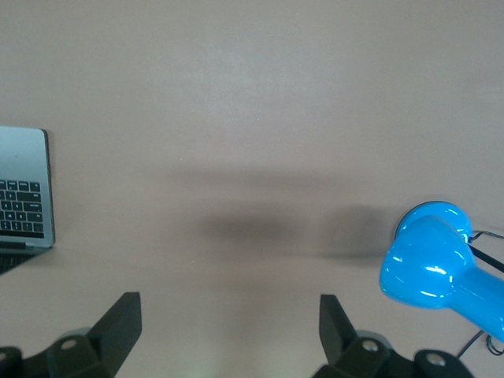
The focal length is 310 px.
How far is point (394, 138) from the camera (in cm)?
53.0
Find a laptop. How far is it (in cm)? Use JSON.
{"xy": [27, 222], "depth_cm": 53.9}
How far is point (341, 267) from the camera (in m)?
0.582
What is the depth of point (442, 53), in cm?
50.1
